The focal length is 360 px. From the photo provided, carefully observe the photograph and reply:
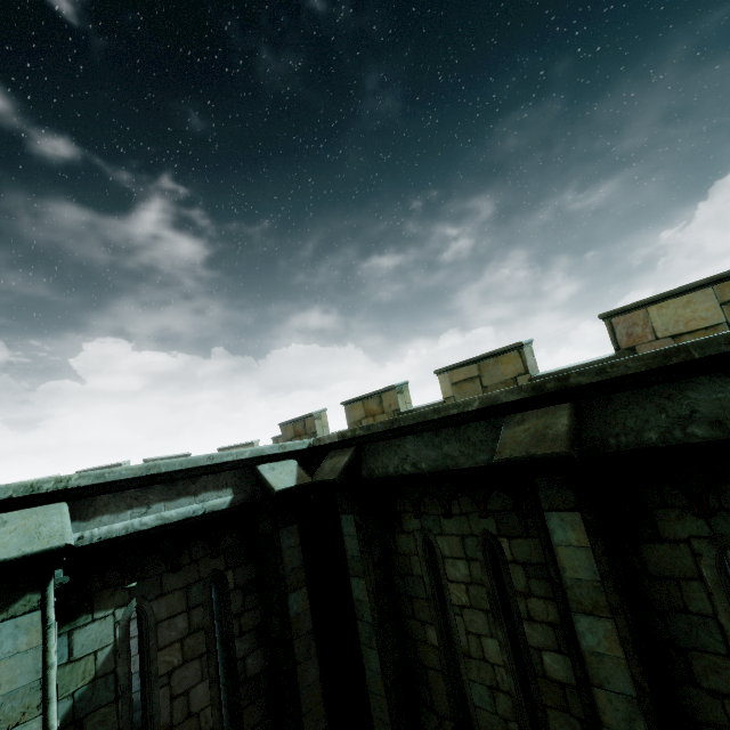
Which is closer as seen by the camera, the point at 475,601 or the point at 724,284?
the point at 475,601

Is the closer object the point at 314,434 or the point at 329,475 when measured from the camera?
the point at 329,475

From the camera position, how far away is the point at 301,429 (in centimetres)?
1349

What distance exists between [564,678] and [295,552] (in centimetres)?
371

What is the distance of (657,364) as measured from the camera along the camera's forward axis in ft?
10.3

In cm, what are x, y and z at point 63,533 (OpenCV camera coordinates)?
(-313, 175, 379)

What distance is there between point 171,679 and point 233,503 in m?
2.13

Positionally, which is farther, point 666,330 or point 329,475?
point 666,330

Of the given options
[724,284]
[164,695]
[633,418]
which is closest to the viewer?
[633,418]

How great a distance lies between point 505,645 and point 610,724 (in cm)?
127

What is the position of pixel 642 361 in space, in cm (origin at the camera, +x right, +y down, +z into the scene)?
(245, -4, 322)

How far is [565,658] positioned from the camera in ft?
12.9

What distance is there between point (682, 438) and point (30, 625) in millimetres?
6362

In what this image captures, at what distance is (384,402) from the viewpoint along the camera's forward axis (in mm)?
10586

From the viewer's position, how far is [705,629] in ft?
10.4

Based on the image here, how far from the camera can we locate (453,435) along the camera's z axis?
4727mm

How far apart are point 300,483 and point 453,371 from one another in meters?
4.87

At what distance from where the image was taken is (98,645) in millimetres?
4254

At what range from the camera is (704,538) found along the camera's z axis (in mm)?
3188

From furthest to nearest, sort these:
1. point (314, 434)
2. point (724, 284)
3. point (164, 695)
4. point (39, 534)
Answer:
1. point (314, 434)
2. point (724, 284)
3. point (164, 695)
4. point (39, 534)

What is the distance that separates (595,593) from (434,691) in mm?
3247

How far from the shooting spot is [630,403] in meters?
3.40

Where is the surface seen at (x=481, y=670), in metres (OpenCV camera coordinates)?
(1.48, 3.87, 4.62)
